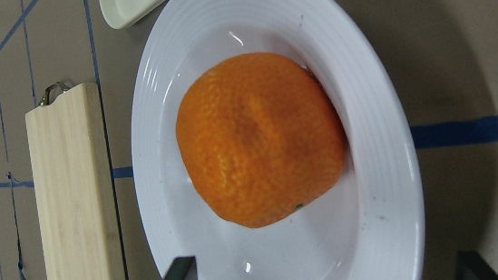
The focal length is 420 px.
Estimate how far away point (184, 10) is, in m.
0.242
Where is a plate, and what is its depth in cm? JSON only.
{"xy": [337, 265], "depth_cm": 19.8}
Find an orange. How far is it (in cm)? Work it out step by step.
Location: (258, 129)
Edges: (216, 66), (300, 207)
Apparent size = sqrt((300 - 216)^2 + (207 - 66)^2) = 164 px
True size: about 6.8 cm
Distance from the camera = focal length * true size / apparent size = 420 * 6.8 / 164 = 17.4 cm
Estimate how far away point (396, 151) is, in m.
0.150
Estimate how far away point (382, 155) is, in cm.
15.6
